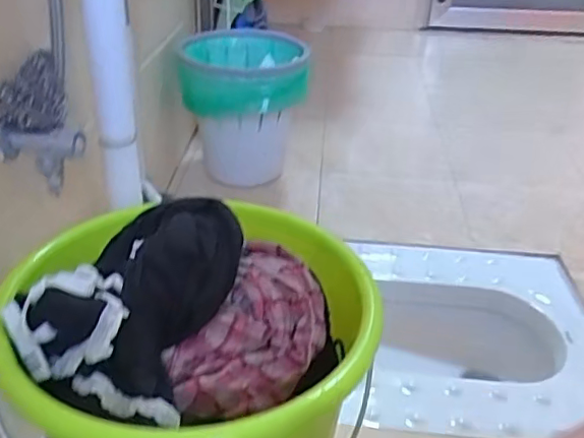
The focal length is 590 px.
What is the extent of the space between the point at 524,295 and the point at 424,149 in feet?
2.437

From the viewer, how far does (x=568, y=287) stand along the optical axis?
1021mm

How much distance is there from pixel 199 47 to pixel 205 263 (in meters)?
0.820

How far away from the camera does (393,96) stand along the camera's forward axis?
1714 mm

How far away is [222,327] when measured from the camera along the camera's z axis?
50.1cm

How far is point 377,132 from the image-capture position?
1.640 m

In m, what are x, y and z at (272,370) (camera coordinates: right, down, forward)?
(-0.016, 0.126, 0.489)

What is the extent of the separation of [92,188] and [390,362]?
1.945ft

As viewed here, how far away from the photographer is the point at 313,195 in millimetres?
1293

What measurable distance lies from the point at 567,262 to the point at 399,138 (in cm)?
67.2

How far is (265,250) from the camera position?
0.556 metres

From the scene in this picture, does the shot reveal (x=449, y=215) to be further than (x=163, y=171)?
Yes

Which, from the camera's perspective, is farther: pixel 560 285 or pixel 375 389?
pixel 560 285

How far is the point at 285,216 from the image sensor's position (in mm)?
603

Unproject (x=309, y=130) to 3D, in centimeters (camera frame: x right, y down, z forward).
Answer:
(4.3, -21.6, 144.1)

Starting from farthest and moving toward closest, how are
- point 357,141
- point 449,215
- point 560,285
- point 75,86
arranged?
point 357,141 → point 449,215 → point 560,285 → point 75,86

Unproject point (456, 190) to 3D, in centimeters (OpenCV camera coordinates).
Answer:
(35.2, -6.1, 127.0)

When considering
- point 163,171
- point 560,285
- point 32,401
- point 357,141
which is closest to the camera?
point 32,401

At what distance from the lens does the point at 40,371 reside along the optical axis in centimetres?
45.4

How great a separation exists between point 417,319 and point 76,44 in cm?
68.8

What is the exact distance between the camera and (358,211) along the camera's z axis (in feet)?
4.178

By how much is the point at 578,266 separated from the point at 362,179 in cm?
46.3
